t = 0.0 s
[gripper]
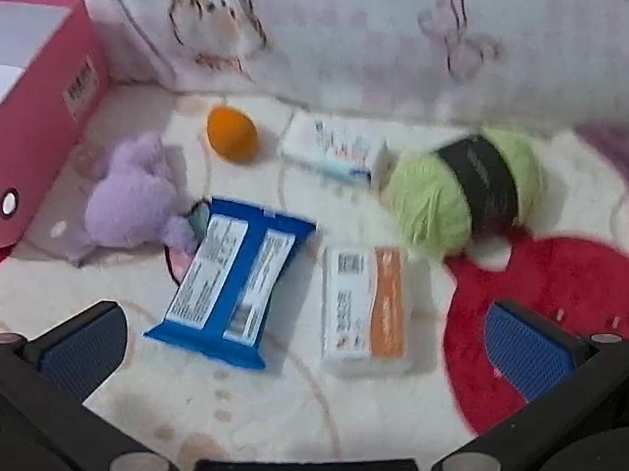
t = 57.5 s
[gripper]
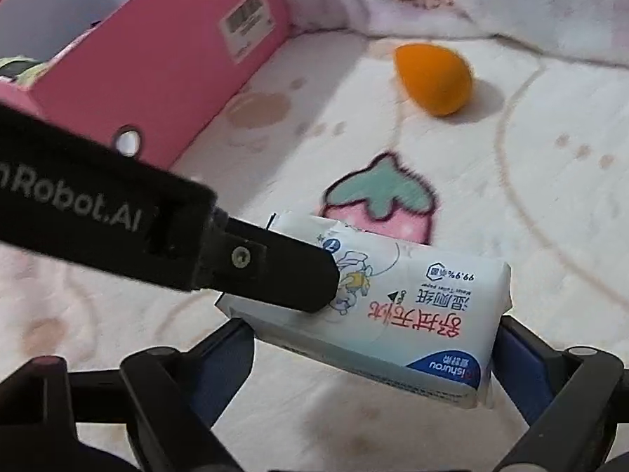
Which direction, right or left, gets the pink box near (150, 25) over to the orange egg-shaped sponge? right
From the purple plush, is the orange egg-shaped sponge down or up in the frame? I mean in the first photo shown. up
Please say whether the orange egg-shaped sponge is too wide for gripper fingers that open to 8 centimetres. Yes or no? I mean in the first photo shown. no
